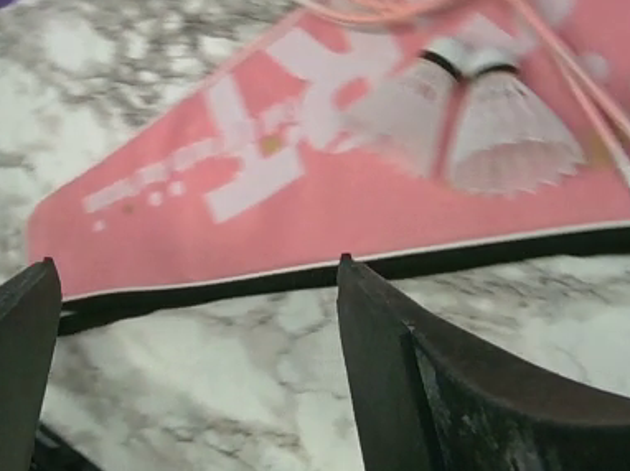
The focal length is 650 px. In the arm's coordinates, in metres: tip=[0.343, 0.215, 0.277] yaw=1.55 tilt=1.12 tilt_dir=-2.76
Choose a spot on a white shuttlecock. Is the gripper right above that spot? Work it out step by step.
White shuttlecock: at (510, 147)
Going straight down, the gripper lands at: (511, 263)
Error right in the image ≈ 0.014 m
Error up in the image ≈ 0.057 m
Image right, in the arm's axes = (cos(yaw), sin(yaw)) = (cos(1.55), sin(1.55)) = (0.021, 1.000)
Image up, in the arm's axes = (-sin(yaw), cos(yaw)) = (-1.000, 0.021)
Move = error right × image right + error up × image up = 0.014 × (0.021, 1.000) + 0.057 × (-1.000, 0.021) = (-0.057, 0.015) m
Goal = tip + move = (0.343, 0.215) + (-0.057, 0.015) = (0.286, 0.230) m
Distance to move = √((-0.057)² + 0.015²) = 0.059 m
Lined up (within 0.02 m)? 0.059 ≥ 0.02, so no
